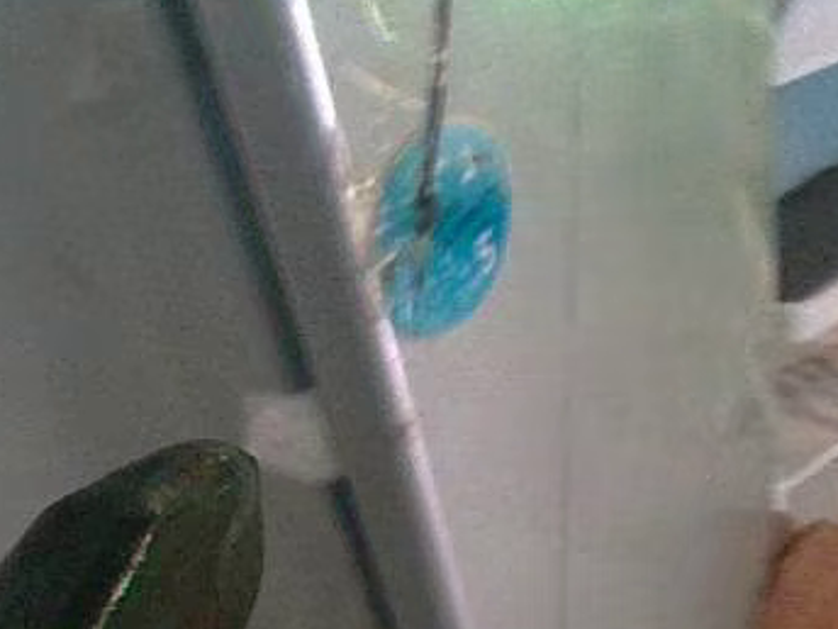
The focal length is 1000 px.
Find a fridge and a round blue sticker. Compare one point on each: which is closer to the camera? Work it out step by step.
Fridge: at (118, 59), depth ~ 26.7 cm
Round blue sticker: at (439, 271), depth ~ 33.6 cm
Compare the depths: 26.7 < 33.6
Closer to the camera: fridge
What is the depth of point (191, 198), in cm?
28.8
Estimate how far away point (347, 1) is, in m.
0.28
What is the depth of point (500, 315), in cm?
38.0
